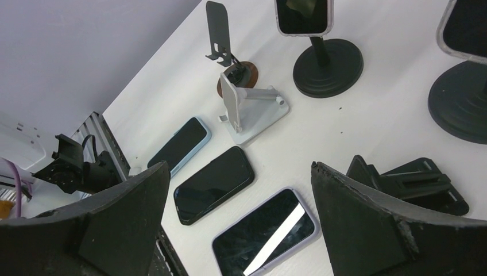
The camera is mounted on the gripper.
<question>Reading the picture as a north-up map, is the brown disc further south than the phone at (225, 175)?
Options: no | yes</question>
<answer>no</answer>
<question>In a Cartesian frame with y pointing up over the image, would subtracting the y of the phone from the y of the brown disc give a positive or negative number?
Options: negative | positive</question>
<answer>positive</answer>
